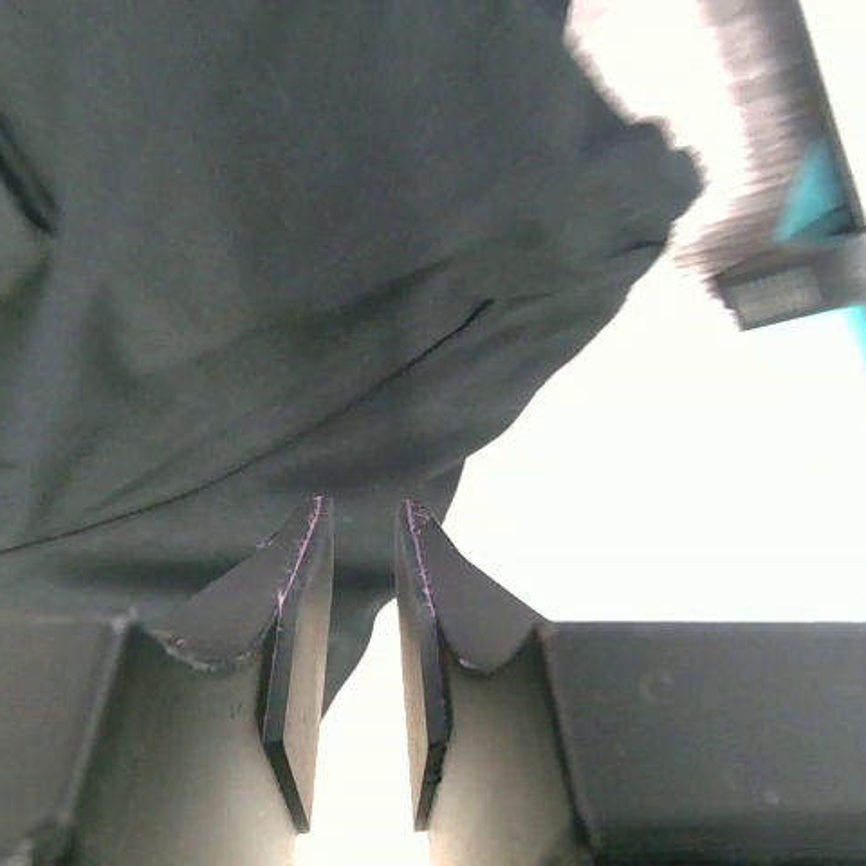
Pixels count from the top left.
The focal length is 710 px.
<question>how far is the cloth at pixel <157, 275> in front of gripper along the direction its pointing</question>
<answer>0.049 m or so.</answer>
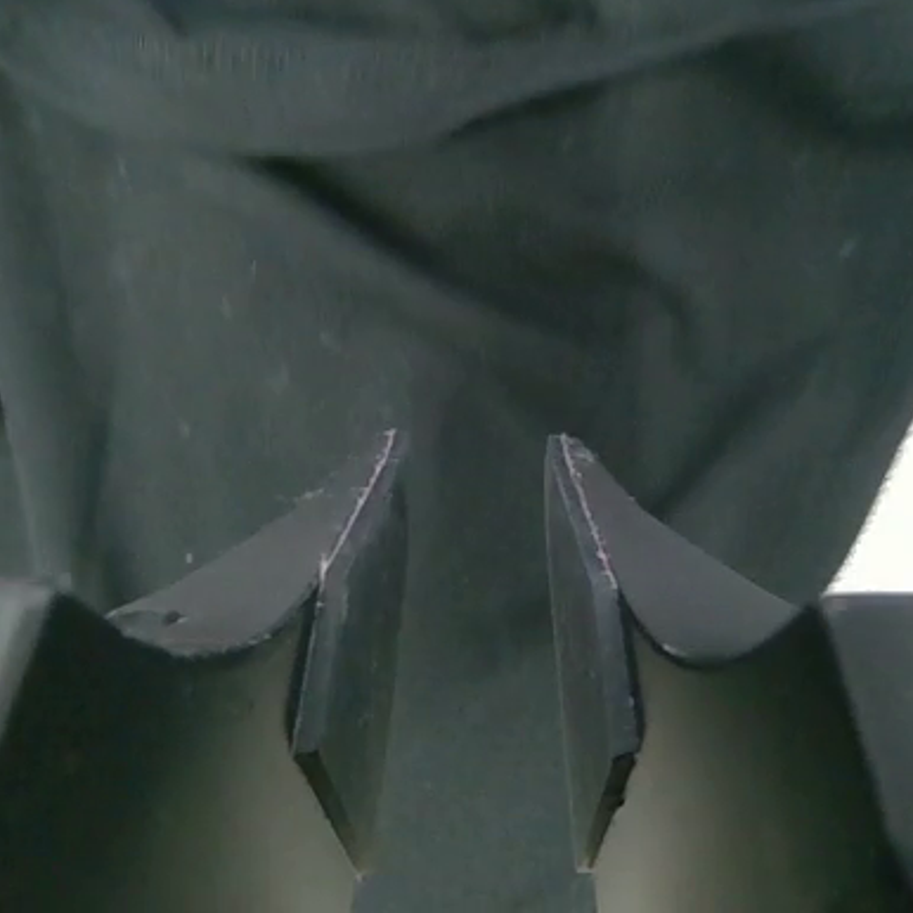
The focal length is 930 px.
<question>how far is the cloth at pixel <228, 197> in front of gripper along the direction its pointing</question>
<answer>0.079 m or so.</answer>
